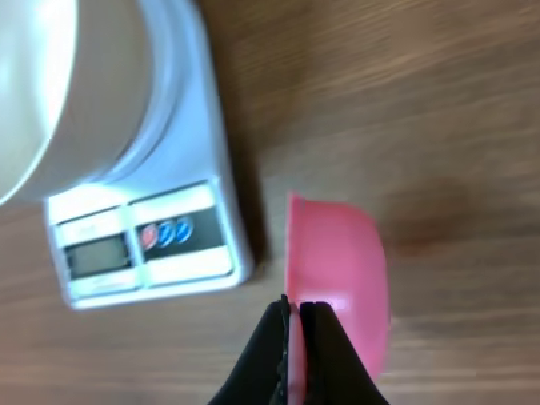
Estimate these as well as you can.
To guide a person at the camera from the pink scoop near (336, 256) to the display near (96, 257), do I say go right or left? Left.
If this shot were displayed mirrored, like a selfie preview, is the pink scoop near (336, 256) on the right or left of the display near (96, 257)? Left.
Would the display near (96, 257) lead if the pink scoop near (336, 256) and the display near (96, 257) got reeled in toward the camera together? No.
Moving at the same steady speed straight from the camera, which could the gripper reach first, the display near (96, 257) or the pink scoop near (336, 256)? The pink scoop.
